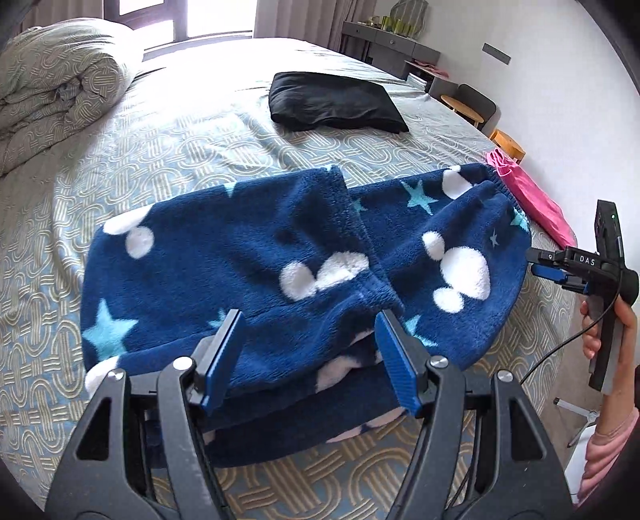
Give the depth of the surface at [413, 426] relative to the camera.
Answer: That's 16 cm.
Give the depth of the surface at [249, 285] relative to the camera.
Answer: That's 17 cm.
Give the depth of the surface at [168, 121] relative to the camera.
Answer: That's 36 cm.
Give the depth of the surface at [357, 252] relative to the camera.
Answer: That's 18 cm.
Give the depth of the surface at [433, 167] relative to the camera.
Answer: That's 37 cm.
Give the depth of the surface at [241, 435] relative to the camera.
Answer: That's 12 cm.
